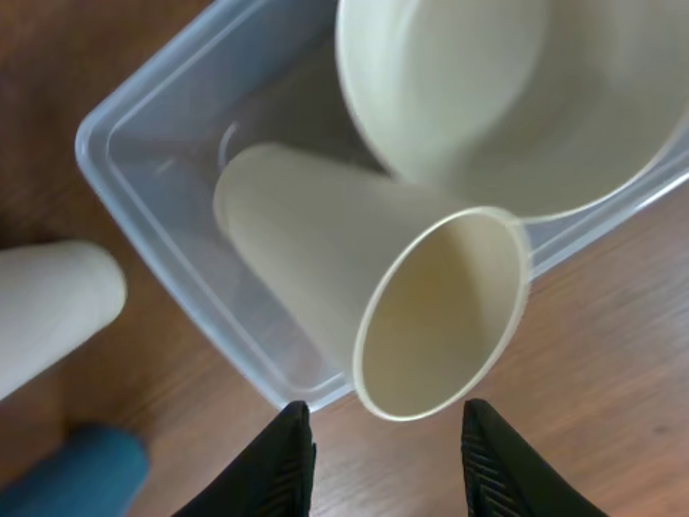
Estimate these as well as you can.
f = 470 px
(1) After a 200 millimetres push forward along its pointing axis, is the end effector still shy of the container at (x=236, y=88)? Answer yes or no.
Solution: Yes.
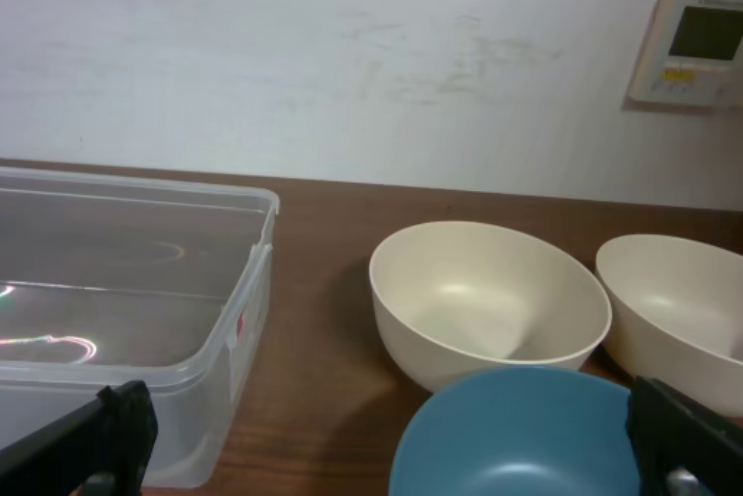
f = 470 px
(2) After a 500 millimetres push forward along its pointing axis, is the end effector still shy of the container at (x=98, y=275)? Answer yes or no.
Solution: No.
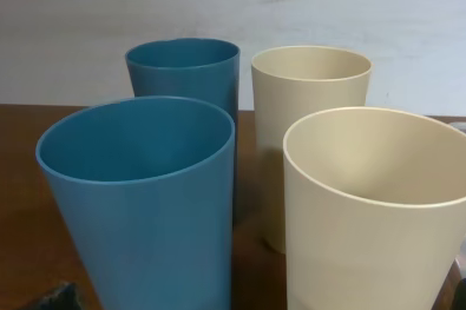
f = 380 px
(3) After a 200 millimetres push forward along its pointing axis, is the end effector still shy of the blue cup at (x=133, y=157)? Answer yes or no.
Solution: No.
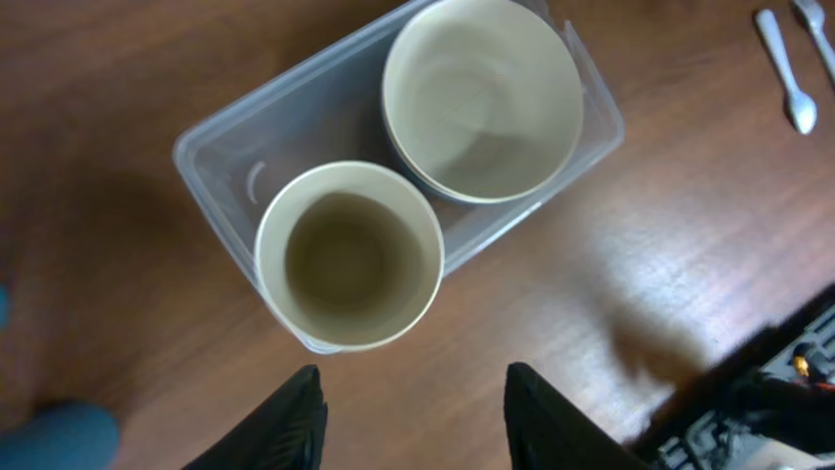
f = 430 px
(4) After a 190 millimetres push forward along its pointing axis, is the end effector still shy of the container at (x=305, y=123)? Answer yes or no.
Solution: Yes.
